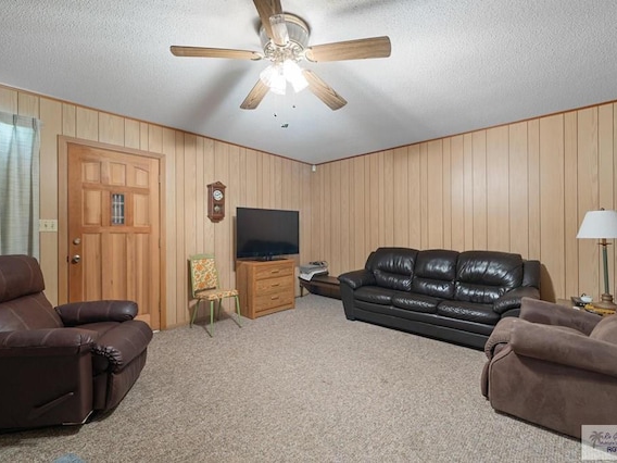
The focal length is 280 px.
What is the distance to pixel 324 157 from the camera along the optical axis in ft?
16.4

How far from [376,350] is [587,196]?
9.21 feet

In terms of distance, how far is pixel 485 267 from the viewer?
326cm

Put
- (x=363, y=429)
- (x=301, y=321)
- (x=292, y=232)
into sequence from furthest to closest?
(x=292, y=232), (x=301, y=321), (x=363, y=429)

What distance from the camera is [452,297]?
337cm

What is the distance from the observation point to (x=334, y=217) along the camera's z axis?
207 inches

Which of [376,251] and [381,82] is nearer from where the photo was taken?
[381,82]

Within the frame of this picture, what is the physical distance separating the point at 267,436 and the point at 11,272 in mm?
2074

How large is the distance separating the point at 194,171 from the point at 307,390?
10.1 feet

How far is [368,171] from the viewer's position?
478 cm

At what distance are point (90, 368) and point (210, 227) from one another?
2.46 m

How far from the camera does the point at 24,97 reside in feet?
8.80

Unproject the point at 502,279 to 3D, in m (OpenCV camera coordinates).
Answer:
(2.19, 0.54, 3.11)

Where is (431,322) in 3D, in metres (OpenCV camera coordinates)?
(1.38, 1.01, 3.10)

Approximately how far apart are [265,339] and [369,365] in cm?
122

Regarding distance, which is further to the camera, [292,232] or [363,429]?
[292,232]

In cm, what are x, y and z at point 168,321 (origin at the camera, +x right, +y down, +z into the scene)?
(-175, 113, 358)

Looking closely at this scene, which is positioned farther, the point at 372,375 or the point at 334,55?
the point at 372,375

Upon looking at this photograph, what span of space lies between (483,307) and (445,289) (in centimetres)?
58

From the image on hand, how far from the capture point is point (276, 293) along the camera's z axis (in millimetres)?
4236

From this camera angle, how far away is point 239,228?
4116 millimetres

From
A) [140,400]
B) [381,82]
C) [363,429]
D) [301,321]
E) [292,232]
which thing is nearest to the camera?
[363,429]

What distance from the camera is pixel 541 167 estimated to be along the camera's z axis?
3.22m
